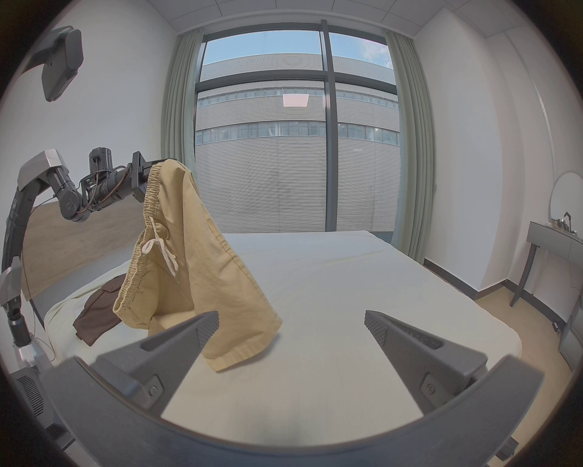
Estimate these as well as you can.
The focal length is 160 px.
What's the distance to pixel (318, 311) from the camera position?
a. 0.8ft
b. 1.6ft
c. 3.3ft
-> b
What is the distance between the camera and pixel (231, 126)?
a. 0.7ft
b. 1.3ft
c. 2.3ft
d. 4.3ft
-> d
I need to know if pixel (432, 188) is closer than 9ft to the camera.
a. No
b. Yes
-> b
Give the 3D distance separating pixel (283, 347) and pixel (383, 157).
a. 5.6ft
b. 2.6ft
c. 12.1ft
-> a
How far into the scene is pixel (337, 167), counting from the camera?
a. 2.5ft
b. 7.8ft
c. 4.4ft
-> c
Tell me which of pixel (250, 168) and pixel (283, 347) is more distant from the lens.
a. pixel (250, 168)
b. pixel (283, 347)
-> a
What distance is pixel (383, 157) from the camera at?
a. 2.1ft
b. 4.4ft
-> b
